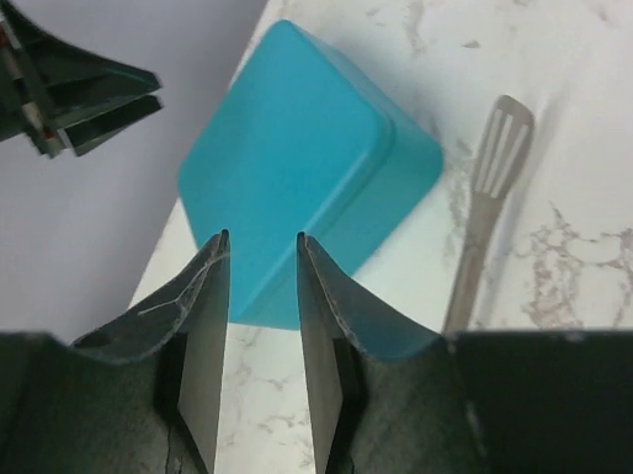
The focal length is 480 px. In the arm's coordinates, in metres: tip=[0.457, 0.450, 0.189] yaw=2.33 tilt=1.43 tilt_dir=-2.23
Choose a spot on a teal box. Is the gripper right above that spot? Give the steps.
Teal box: pixel (308, 150)
Going straight down, the gripper lands at: (510, 322)
Error right in the image ~ -0.077 m
Error up in the image ~ 0.115 m
Image right, in the arm's axes = (cos(yaw), sin(yaw)) = (cos(2.33), sin(2.33)) = (-0.688, 0.725)
Image up, in the arm's axes = (-sin(yaw), cos(yaw)) = (-0.725, -0.688)
Move = error right * image right + error up * image up = -0.077 * (-0.688, 0.725) + 0.115 * (-0.725, -0.688) = (-0.030, -0.135) m
Target = tip + move = (0.457, 0.450) + (-0.030, -0.135) = (0.427, 0.315) m
Distance to move = sqrt((-0.030)**2 + (-0.135)**2) = 0.138 m
Lined up (within 0.02 m)? 0.138 >= 0.02, so no
